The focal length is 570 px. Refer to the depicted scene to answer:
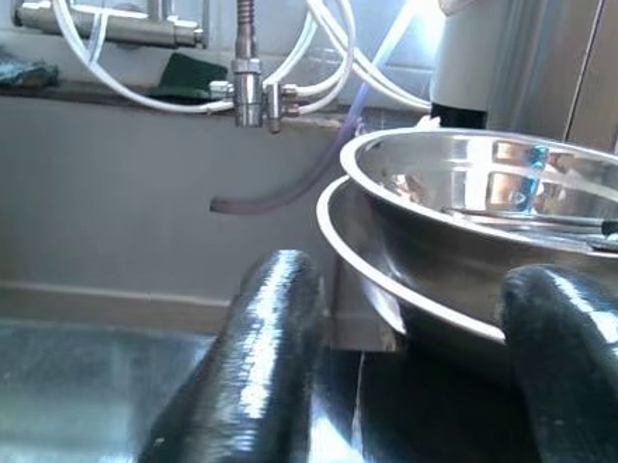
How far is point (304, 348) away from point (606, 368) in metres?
0.036

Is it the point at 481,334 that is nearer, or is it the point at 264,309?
the point at 264,309

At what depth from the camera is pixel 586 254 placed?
0.160m

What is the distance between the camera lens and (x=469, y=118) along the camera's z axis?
0.492 metres

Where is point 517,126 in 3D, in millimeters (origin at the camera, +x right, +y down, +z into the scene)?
(147, -74, 396)

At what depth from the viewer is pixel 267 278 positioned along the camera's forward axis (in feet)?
0.290

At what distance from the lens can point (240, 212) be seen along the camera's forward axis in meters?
0.601

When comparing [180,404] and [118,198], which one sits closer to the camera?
[180,404]

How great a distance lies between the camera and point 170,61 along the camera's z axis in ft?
1.949

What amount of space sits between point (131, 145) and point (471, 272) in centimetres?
48.0

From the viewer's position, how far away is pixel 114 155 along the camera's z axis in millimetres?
585

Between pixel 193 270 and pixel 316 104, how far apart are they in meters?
0.255

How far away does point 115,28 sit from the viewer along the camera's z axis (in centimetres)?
55.1

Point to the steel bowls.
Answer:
(513, 215)

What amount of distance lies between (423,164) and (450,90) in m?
0.265

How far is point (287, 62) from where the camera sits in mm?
578

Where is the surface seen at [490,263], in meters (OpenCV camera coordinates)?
(0.054, 0.009, 0.164)

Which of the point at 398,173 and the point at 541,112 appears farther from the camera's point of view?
the point at 541,112
